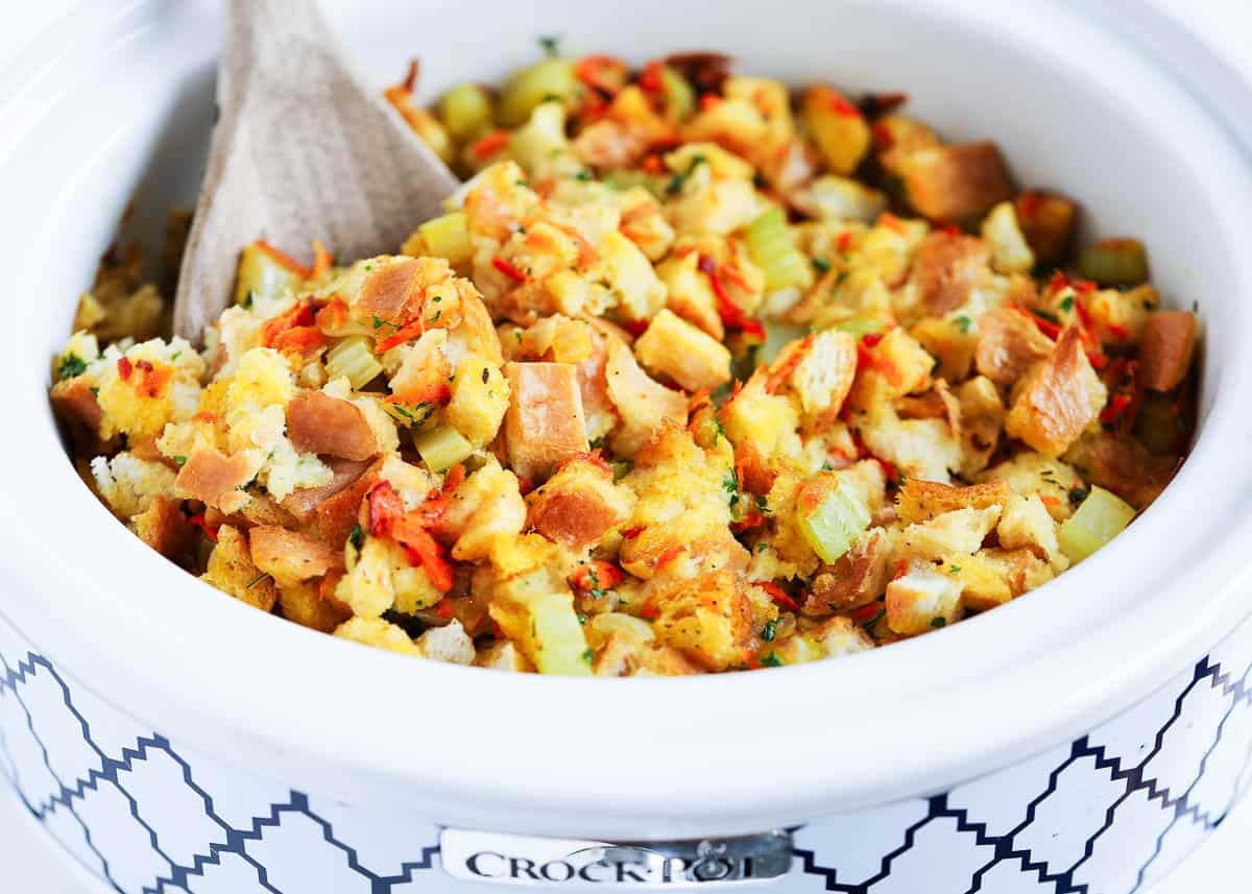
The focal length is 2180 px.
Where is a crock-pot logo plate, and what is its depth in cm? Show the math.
Location: (612, 859)
Opposite edges: (442, 859), (790, 862)
Size in the image = √((790 − 442)² + (862 − 859)²) = 348 px
Physical size ≈ 6.3 cm
Distance from the camera = focal length × physical size ÷ size in the image = 2180 × 6.3 ÷ 348 = 39.5 cm
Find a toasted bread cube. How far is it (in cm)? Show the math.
Location: (1057, 399)
Opposite edges: (1033, 448), (1081, 336)
Size in the image = √((1081 − 1033)² + (448 − 336)²) = 122 px
Physical size ≈ 2.7 cm
Distance from the camera = focal length × physical size ÷ size in the image = 2180 × 2.7 ÷ 122 = 48.2 cm
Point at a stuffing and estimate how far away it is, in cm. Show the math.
Location: (645, 386)
Opposite edges: (67, 430), (1197, 351)
Size in the image = √((1197 − 67)² + (430 − 351)²) = 1133 px
Physical size ≈ 25.1 cm
Distance from the camera = focal length × physical size ÷ size in the image = 2180 × 25.1 ÷ 1133 = 48.3 cm
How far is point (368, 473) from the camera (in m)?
0.45
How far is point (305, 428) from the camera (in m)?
0.45
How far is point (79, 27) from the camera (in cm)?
51.7
